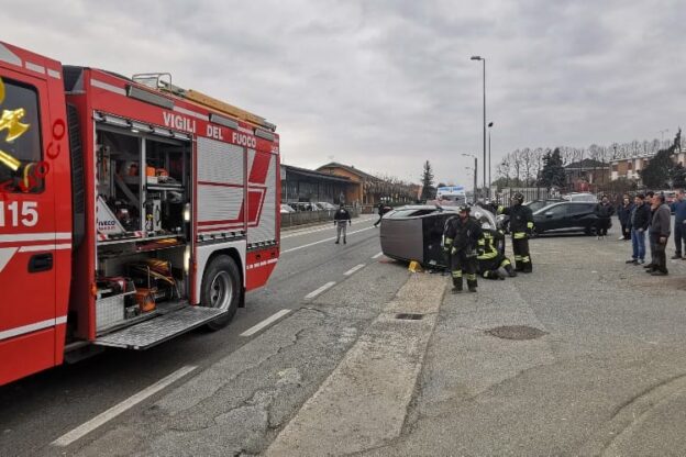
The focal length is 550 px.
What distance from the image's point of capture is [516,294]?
9320 millimetres

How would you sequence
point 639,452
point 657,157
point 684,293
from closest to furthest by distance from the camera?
point 639,452, point 684,293, point 657,157

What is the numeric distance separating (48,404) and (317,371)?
2296 mm

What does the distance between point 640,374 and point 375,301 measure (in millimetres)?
4414

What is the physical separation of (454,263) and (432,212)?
110 inches

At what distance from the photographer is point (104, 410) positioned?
172 inches

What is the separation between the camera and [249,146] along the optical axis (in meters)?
7.51

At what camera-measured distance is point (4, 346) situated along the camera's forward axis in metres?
3.73

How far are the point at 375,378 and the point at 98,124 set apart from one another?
3348 mm

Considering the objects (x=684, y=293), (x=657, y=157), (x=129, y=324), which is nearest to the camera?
(x=129, y=324)

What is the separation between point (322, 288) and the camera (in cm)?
1015

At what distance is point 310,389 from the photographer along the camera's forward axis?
15.6ft

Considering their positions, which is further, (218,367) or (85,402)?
(218,367)

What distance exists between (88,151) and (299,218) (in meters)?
29.4

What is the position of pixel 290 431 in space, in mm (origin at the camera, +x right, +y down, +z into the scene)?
(-375, 1455, 3924)

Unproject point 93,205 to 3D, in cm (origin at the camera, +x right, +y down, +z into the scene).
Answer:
(-208, -19, 457)

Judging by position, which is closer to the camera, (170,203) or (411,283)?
(170,203)

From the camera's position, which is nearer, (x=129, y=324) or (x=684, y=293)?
(x=129, y=324)

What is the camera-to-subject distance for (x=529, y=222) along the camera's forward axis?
11.9m

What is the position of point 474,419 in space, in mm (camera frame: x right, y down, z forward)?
(990, 1437, 4121)

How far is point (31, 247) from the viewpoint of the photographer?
154 inches

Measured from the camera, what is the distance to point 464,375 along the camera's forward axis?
5125mm

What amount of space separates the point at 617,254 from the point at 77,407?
14890 millimetres
